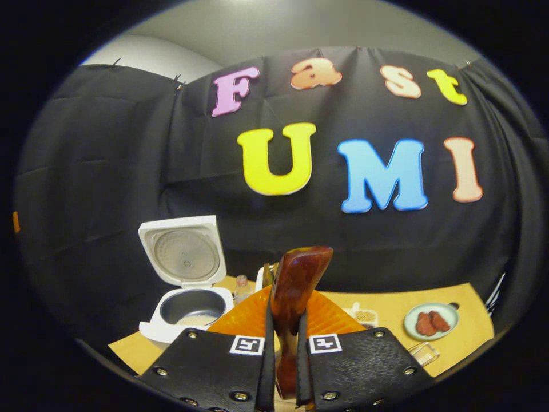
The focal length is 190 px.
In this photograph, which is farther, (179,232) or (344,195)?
(344,195)

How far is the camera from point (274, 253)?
2.546ft

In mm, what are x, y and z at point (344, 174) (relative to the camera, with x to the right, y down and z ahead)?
(262, -135, 645)

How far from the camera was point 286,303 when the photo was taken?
8.4 cm

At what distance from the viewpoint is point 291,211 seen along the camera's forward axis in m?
0.73

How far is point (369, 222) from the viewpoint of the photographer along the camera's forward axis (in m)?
0.63

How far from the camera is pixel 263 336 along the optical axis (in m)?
0.07

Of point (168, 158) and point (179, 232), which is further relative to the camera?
point (168, 158)

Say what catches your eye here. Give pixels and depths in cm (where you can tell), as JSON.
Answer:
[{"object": "rice cooker", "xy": [186, 320], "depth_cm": 42.1}, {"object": "small bottle", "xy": [242, 288], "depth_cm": 45.1}, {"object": "table", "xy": [392, 312], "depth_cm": 41.8}, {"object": "wooden spoon", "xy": [296, 286], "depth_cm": 8.1}, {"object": "pale green plate", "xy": [431, 321]}, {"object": "small clear container", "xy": [423, 353]}]

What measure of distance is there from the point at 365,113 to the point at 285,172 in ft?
1.43

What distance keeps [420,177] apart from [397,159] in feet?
0.39

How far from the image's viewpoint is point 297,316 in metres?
0.09

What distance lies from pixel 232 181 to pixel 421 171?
785mm

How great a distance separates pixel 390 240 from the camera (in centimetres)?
60.0

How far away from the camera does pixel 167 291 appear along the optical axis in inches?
35.14

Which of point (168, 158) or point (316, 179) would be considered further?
point (168, 158)

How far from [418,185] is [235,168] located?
75.7 cm

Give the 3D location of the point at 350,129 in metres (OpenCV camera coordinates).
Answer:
(0.293, -0.343, 0.611)
